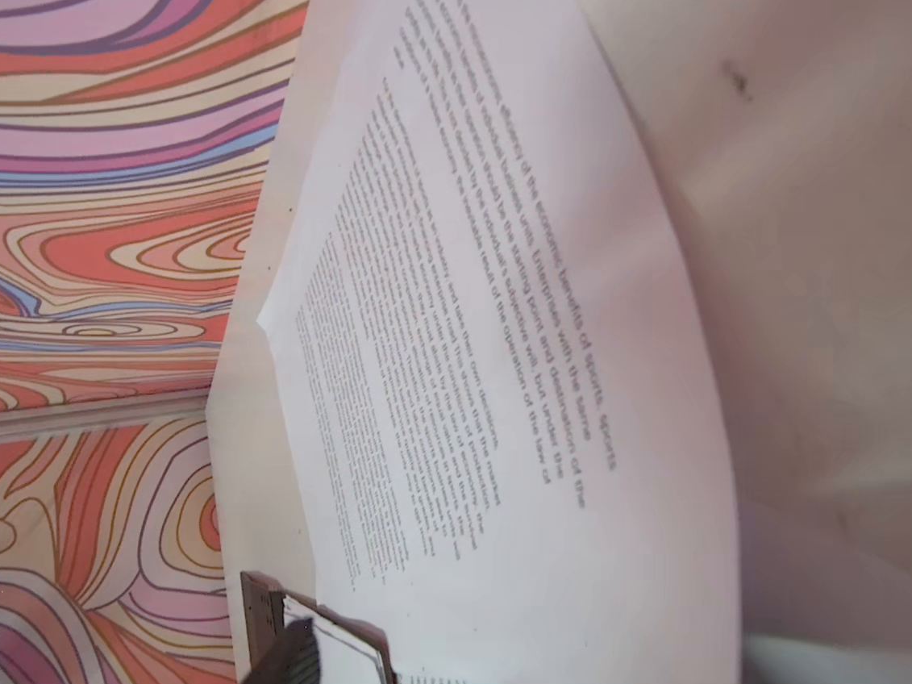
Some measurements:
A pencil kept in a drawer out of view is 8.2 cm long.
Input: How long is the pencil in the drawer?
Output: The pencil in the drawer is 8.2 cm long.
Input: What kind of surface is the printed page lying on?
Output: It is lying on a plain, pale surface.
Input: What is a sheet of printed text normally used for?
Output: Reading
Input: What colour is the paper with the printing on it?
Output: White, with a slight pinkish tint
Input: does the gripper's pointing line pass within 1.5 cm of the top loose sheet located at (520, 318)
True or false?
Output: false
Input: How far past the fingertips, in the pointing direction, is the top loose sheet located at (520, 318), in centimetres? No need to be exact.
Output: Approximately 6 cm.
